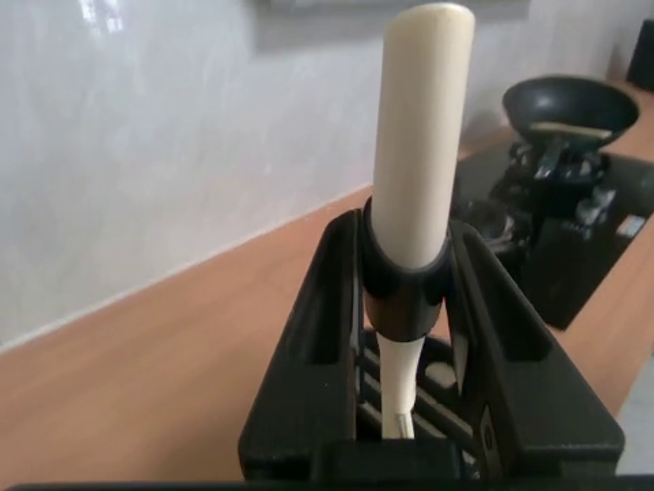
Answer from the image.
Query: Compute the depth difference, the small white label @ (630, 224) minus the spot at (45, 328). Use a full sentence.
Result: The extra depth of the small white label @ (630, 224) over the spot at (45, 328) is 101 millimeters.
Query: Compute the depth difference, the spot at (314, 171) minus the spot at (600, 214). Use a full sentence.
Result: The extra depth of the spot at (314, 171) over the spot at (600, 214) is 163 millimeters.
Query: Compute the depth difference, the spot at (150, 74) minus the spot at (222, 411). Use a full sentence.
Result: The extra depth of the spot at (150, 74) over the spot at (222, 411) is 122 millimeters.
Query: Compute the depth difference, the black pan @ (568, 101) minus the spot at (176, 268). Use a full sentence.
Result: The extra depth of the black pan @ (568, 101) over the spot at (176, 268) is 199 millimeters.
Query: From the camera's point of view, is the spot at (206, 38) more than 930 millimeters away?
Result: No
Query: How far is the black pan @ (568, 101) to the small white label @ (630, 224)? Use a full sentence.
Result: The distance of the black pan @ (568, 101) from the small white label @ (630, 224) is about 378 millimeters.
Query: Based on this photo, what's the distance between the spot at (222, 411) and the spot at (206, 38)? Use a full sentence.
Result: The 3D distance between the spot at (222, 411) and the spot at (206, 38) comes to 499 millimeters.
